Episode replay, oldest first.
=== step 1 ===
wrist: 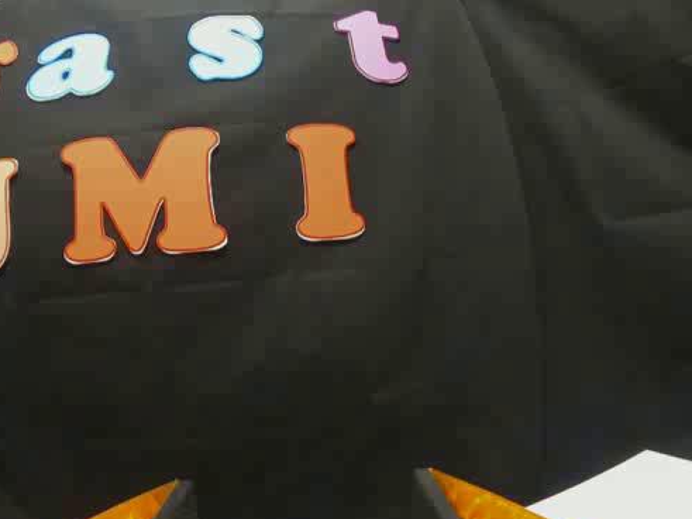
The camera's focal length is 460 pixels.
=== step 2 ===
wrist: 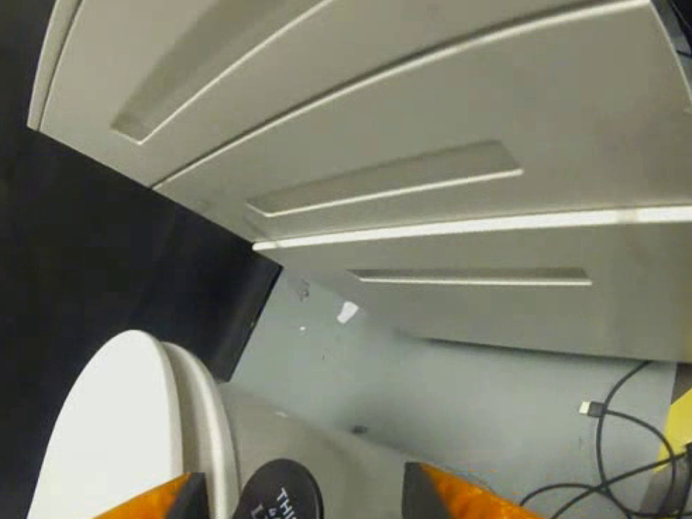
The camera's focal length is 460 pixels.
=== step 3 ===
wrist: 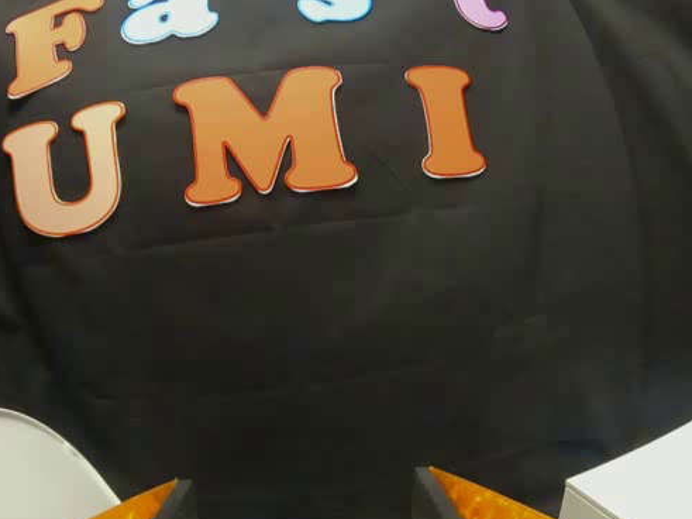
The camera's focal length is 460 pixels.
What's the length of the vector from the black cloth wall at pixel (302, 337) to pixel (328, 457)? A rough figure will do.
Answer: roughly 41 cm
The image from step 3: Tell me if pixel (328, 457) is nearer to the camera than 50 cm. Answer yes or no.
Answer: no
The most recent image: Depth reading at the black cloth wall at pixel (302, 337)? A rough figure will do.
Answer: roughly 109 cm
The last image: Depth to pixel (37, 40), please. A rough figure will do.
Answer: roughly 96 cm
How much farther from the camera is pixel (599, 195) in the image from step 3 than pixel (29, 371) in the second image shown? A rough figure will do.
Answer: 42 cm
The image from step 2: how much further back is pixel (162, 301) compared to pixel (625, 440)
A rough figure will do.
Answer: roughly 64 cm
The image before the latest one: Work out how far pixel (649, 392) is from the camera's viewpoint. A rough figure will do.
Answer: roughly 31 cm
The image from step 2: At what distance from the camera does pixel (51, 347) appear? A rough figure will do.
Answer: roughly 77 cm
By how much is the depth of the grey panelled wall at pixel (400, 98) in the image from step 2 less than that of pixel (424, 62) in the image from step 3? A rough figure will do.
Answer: 93 cm
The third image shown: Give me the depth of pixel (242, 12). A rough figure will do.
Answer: roughly 104 cm
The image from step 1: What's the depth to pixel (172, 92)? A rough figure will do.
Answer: roughly 108 cm
